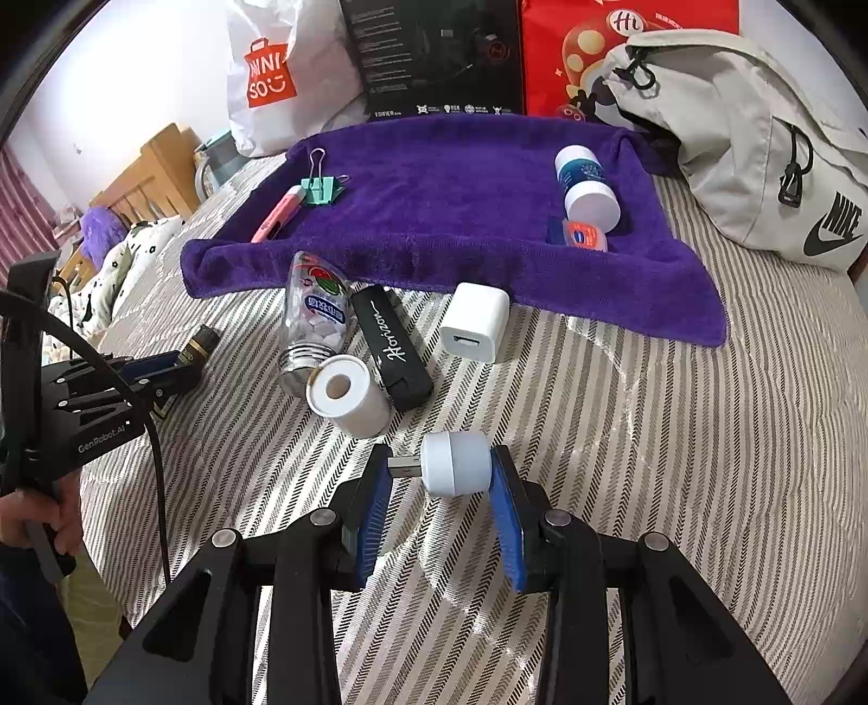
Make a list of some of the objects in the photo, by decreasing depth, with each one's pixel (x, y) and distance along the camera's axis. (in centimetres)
pink utility knife: [291, 203], 24.5 cm
purple towel: [438, 204], 23.0 cm
white pill bottle: [588, 199], 17.0 cm
clear candy bottle: [316, 315], 16.0 cm
white USB charger: [472, 326], 14.8 cm
white paper roll: [343, 391], 13.9 cm
white USB charger: [448, 464], 10.4 cm

